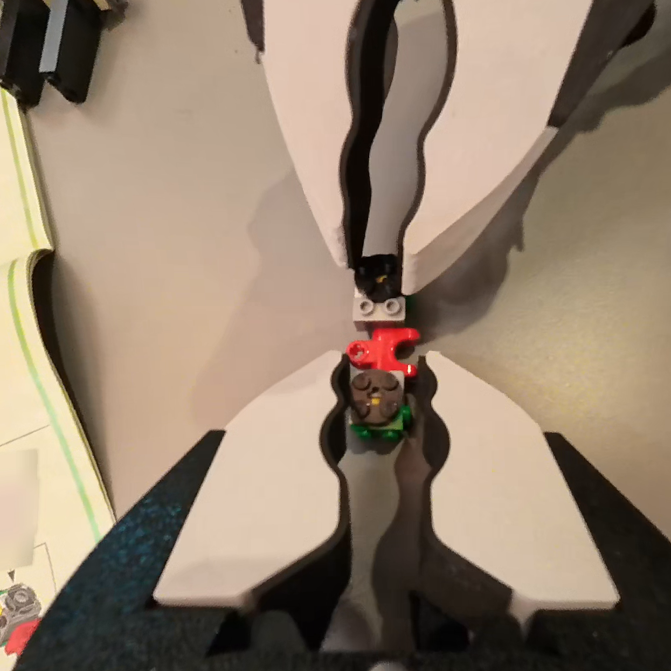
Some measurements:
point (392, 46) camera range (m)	0.145
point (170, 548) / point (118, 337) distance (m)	0.124
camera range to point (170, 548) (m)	0.069
